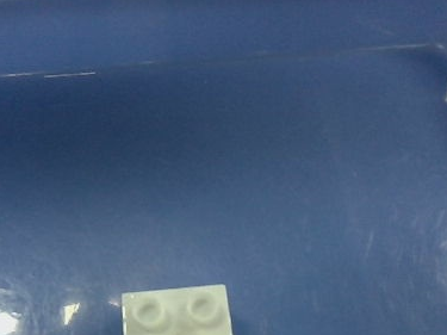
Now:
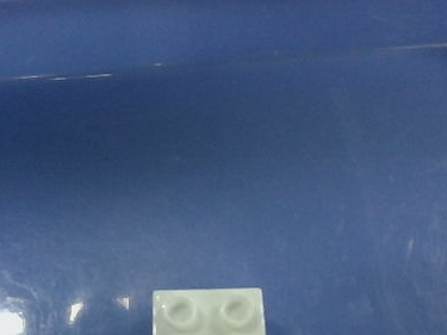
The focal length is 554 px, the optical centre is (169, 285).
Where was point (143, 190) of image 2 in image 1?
[117, 184]
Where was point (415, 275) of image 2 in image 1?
[375, 266]
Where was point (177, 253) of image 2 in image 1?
[148, 245]
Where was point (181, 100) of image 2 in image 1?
[155, 98]
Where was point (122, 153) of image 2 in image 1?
[97, 149]
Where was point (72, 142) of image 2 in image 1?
[48, 138]
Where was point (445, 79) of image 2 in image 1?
[407, 78]
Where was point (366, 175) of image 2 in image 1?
[331, 171]
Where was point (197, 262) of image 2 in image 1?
[168, 254]
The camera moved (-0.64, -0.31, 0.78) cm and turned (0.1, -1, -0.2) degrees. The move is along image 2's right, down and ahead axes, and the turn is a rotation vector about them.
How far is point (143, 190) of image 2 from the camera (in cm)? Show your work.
Same point in image 1: (117, 184)
Lens distortion: small
Corrected for the turn = (117, 184) rotated by (-0.1, 1, 0.2) degrees = (127, 185)
Disparity in x = 127 - 143 = -16 px
Pixels from centre = 127 - 169 = -42 px
Depth = (focal length · move right - pixels from centre · move ahead) / disparity = (554 · (-0.64) - (-42) · 0.78) / (-16) = (-354.56 - (-32.76)) / (-16) = -321.8 / (-16) = 20.1 cm
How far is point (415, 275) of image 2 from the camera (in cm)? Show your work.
Same point in image 1: (375, 266)
Lens distortion: small
Corrected for the turn = (375, 266) rotated by (-0.1, 1, 0.2) degrees = (386, 268)
Disparity in x = 386 - 415 = -29 px
Pixels from centre = 386 - 169 = 217 px
Depth = (focal length · move right - pixels from centre · move ahead) / disparity = (554 · (-0.64) - 217 · 0.78) / (-29) = (-354.56 - 169.26) / (-29) = -523.82 / (-29) = 18.1 cm
